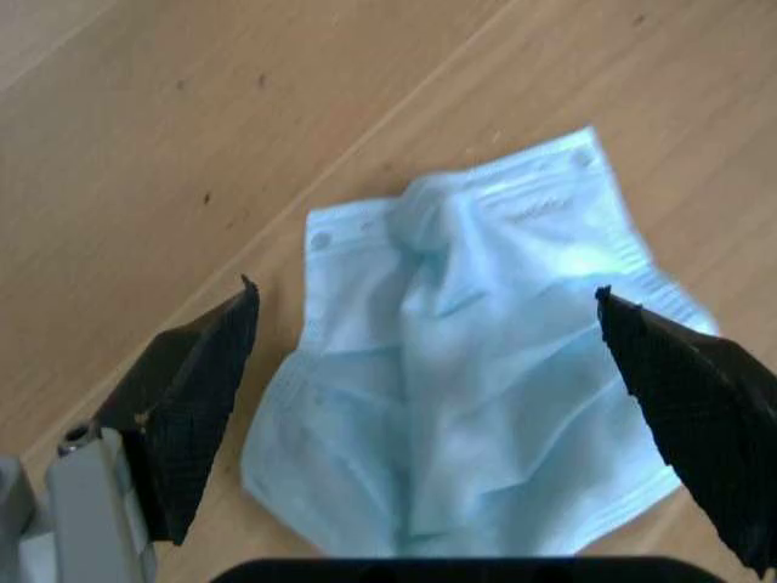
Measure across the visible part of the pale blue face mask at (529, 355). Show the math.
True size ≈ 15.6 cm
Endpoints: (246, 439), (699, 305)
Size in the image = √((699 − 246)² + (439 − 305)²) = 472 px
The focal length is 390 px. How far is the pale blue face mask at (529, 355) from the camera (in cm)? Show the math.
Distance = focal length × true size / size in the image = 390 × 15.6 / 472 = 12.9 cm
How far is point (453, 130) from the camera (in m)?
0.159
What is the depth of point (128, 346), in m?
0.149
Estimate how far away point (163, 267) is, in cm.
15.6
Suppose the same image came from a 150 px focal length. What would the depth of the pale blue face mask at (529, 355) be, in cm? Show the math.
Distance = focal length × true size / size in the image = 150 × 15.6 / 472 = 5.0 cm
